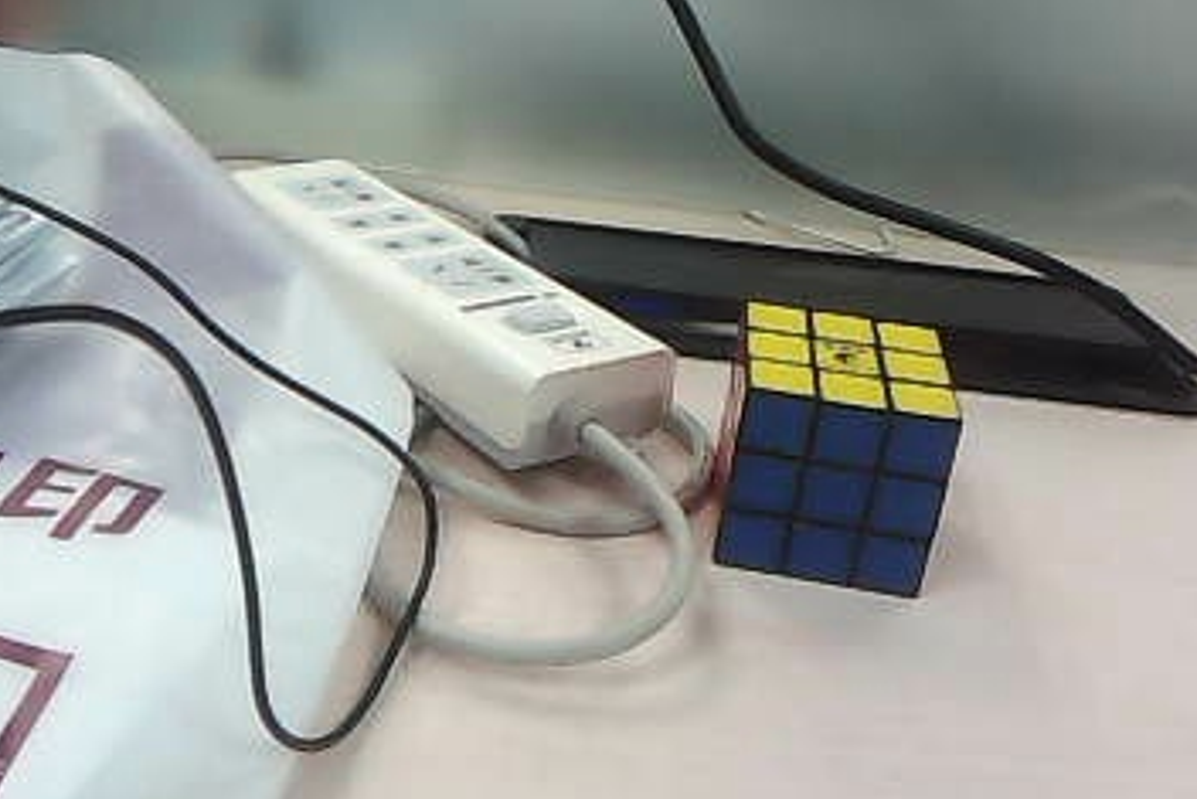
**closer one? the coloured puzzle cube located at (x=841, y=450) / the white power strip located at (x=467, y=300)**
the coloured puzzle cube

